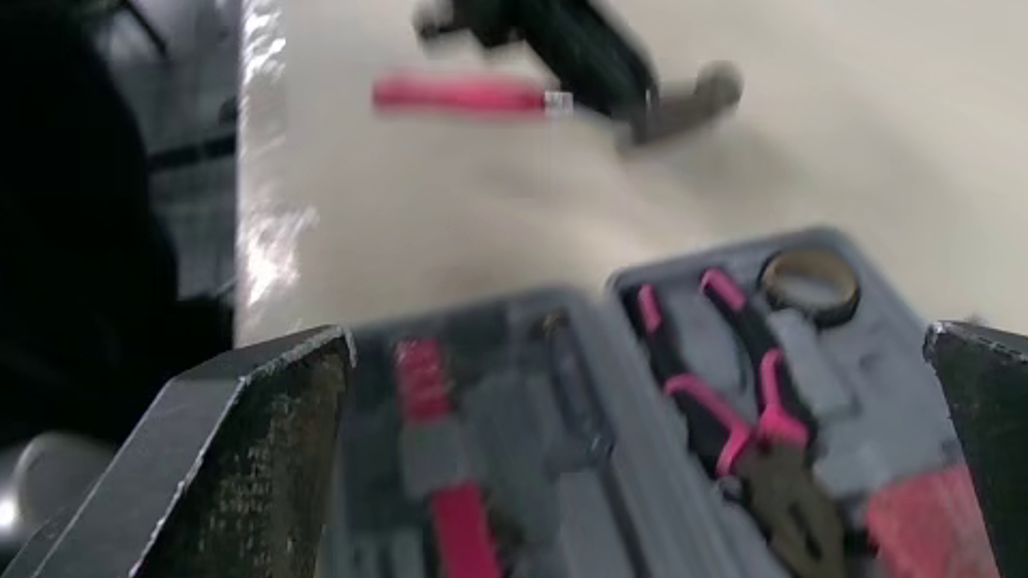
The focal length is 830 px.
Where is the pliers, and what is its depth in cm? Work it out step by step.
Location: (767, 452)
Edge pixels: (701, 459), (805, 408)
Span in pixels = √((805 - 701)² + (459 - 408)²) = 116 px
Real span ≈ 4.5 cm
Depth = focal length · real span / span in pixels = 830 · 4.5 / 116 = 32.2 cm
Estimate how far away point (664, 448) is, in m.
0.299
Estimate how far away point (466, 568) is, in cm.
27.1
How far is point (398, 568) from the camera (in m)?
0.279
